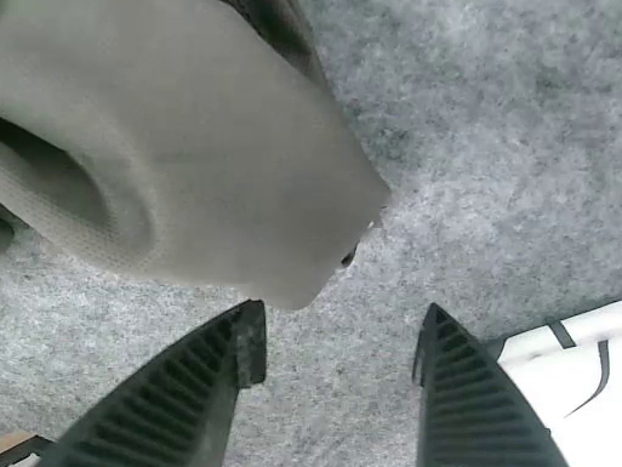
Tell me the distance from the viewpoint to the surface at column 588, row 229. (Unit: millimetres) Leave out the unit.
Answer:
202
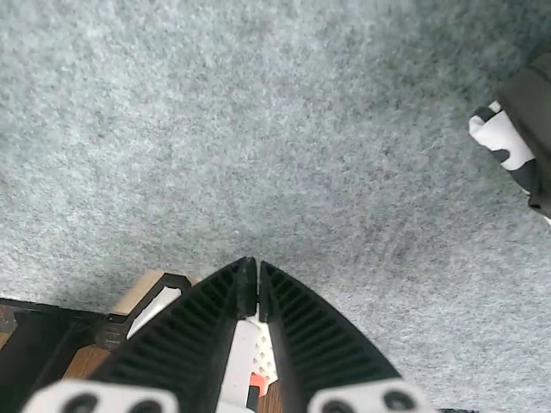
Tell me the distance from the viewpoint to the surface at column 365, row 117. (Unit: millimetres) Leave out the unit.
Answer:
164
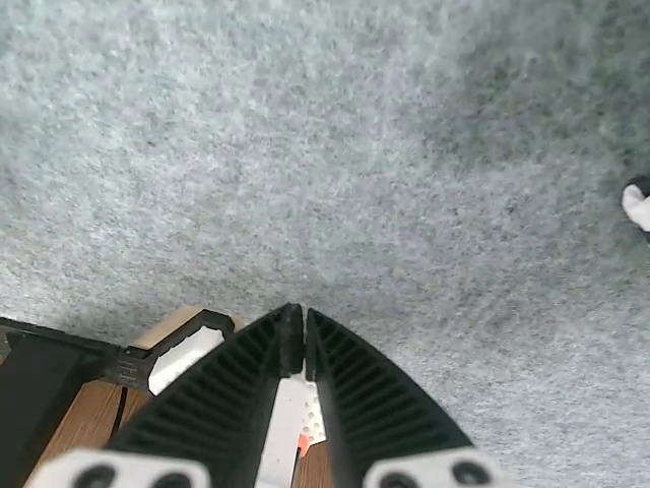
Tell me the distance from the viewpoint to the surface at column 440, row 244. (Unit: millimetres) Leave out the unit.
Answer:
179
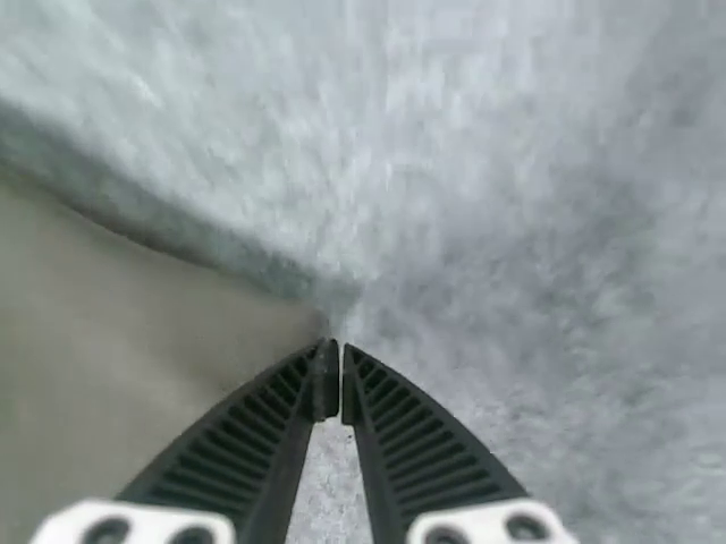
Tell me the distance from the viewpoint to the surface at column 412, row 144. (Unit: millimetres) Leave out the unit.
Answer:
136
